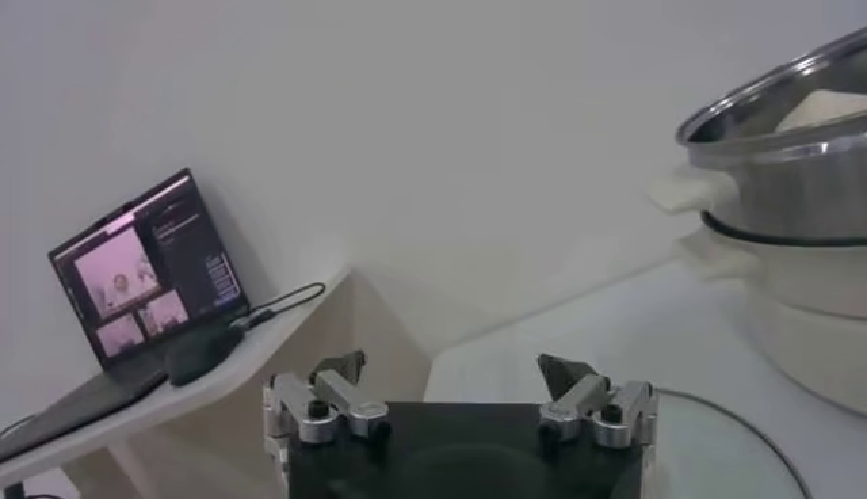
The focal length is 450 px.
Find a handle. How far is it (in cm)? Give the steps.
Pixel: (694, 189)
Opposite edges: (646, 193), (735, 183)
Apparent size = √((735 − 646)² + (193 − 183)²) = 90 px
Actual size ≈ 6.3 cm
Depth = focal length × actual size ÷ apparent size = 450 × 6.3 ÷ 90 = 31.5 cm
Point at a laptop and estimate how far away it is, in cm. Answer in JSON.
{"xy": [145, 273], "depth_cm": 75.5}
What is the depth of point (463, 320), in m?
0.727
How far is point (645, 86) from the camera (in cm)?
59.3
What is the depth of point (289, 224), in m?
0.723
